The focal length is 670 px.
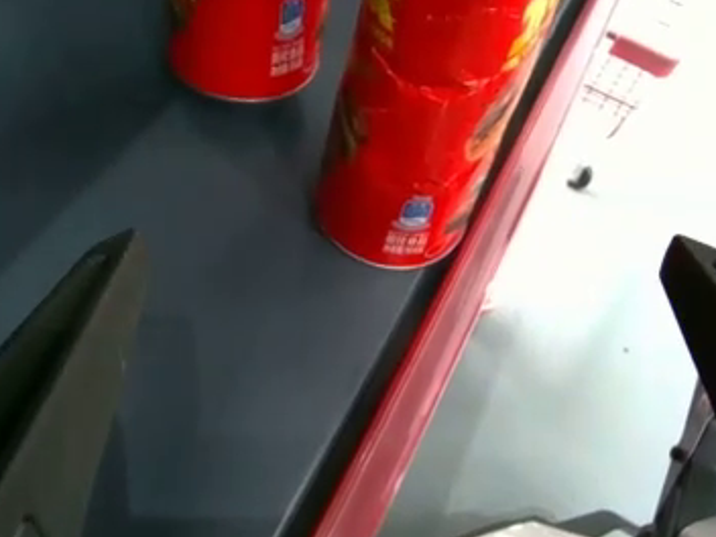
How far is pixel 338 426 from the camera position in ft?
0.76

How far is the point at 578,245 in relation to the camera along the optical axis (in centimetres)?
157.8

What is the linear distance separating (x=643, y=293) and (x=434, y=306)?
142.6cm

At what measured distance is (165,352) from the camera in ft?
0.78

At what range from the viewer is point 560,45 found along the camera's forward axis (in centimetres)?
36.4

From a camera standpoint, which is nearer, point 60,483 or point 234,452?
point 60,483

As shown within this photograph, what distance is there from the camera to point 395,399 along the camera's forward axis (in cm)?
24.2

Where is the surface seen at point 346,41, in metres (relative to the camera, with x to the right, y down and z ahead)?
(-0.006, -0.113, 0.335)

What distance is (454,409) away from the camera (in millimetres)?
1266

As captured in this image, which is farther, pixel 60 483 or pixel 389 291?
pixel 389 291

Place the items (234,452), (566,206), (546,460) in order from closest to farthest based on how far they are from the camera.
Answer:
(234,452) < (546,460) < (566,206)

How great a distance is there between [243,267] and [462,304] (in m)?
0.09

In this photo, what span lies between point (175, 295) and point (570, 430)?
3.989 feet

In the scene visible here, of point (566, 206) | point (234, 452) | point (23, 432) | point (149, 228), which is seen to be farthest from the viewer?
point (566, 206)

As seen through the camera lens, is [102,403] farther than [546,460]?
No

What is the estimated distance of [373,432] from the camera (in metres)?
0.23

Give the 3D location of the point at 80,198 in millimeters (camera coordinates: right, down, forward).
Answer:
(-112, -28, 266)

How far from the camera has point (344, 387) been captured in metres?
0.24

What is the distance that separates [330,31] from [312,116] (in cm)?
5.9

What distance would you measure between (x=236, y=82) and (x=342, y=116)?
6.7cm

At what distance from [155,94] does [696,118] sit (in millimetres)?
1926

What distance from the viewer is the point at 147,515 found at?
0.680ft

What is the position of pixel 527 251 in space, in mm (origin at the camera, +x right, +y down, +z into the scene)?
(383, -37, 1518)
